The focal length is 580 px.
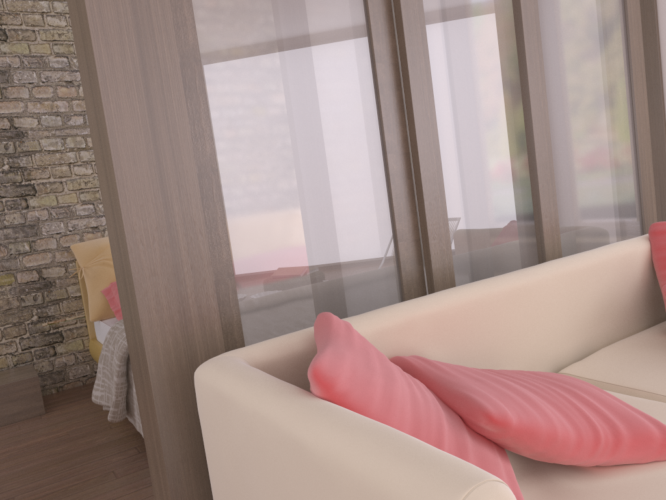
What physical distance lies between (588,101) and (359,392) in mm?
1923

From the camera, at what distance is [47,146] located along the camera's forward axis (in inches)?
152

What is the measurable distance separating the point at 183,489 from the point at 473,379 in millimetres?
778

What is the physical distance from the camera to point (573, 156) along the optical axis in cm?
233

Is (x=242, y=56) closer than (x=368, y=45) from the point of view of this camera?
Yes

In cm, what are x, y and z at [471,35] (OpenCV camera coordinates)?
(50, -78, 209)

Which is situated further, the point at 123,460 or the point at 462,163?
the point at 123,460

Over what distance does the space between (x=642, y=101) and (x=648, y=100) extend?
1.23 meters

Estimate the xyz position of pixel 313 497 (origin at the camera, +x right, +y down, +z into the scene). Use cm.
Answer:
(-3, 37, 87)

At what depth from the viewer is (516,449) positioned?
3.70ft

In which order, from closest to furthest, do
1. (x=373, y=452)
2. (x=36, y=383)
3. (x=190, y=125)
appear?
(x=373, y=452)
(x=190, y=125)
(x=36, y=383)

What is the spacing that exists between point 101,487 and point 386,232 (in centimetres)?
162

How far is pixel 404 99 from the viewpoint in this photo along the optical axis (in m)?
2.03

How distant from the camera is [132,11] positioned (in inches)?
54.4

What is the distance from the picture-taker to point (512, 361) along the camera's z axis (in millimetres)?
1771

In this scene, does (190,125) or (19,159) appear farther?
(19,159)

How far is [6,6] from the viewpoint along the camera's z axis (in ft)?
12.2

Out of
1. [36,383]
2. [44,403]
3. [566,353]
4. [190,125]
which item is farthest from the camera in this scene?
[44,403]

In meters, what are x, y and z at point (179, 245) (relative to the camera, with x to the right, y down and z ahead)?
(-0.39, -0.01, 1.45)

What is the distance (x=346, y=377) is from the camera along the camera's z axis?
1.00 metres

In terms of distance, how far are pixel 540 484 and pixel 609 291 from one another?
3.53ft

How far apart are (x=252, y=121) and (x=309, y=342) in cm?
69

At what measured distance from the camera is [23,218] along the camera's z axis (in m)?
3.78
